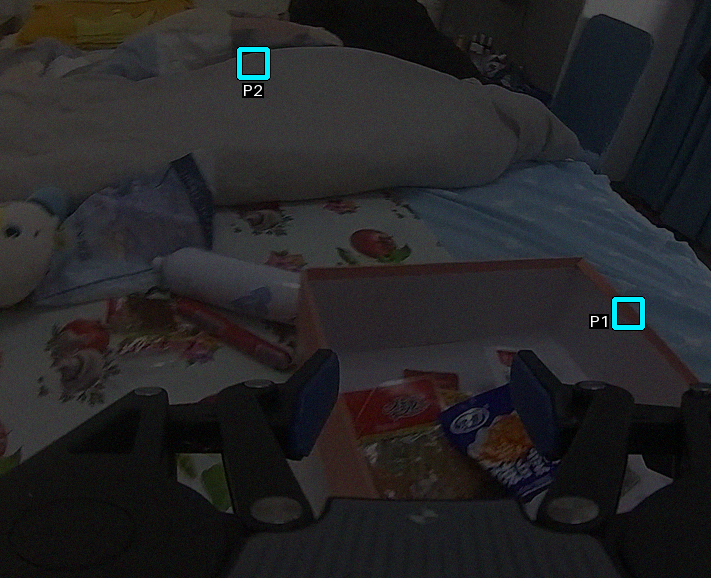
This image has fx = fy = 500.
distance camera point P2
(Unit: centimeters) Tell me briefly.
Around 94.1 centimeters.
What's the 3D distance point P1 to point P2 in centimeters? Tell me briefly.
Somewhere around 83.8 centimeters.
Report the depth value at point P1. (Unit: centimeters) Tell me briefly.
Looks like 49.0 centimeters.
